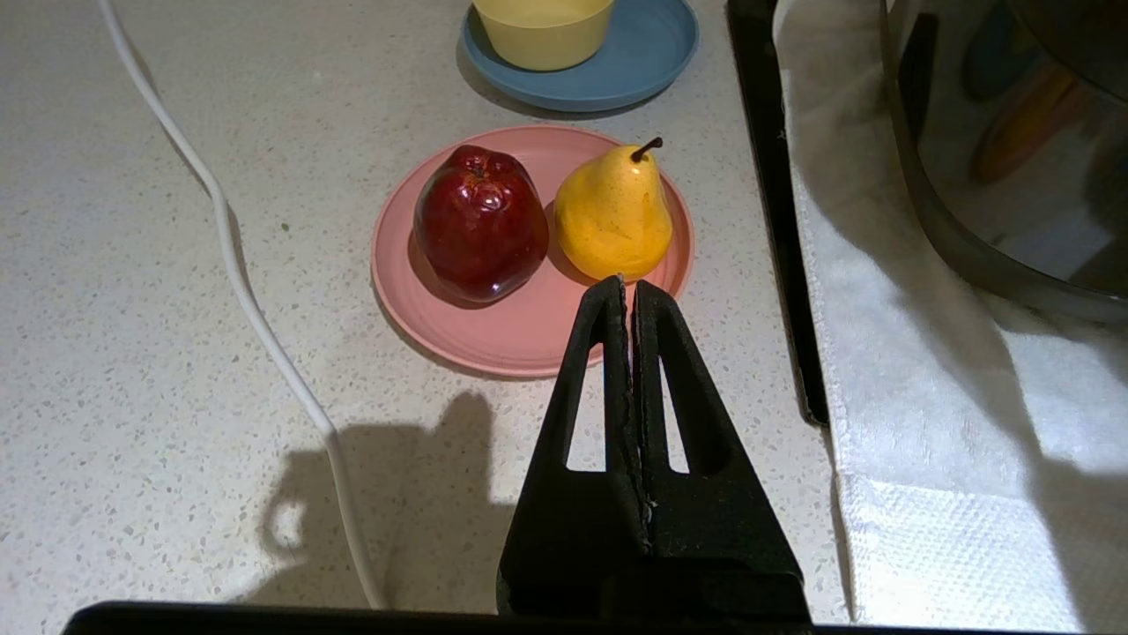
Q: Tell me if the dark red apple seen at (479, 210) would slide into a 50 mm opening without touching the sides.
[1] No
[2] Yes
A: 1
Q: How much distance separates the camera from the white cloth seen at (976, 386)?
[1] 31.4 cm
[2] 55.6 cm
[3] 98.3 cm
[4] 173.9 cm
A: 1
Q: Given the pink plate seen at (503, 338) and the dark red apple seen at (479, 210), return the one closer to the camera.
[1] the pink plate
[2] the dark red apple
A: 2
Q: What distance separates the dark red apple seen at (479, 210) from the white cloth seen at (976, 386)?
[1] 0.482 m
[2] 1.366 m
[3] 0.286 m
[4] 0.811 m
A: 3
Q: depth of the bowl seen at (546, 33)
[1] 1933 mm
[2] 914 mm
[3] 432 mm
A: 3
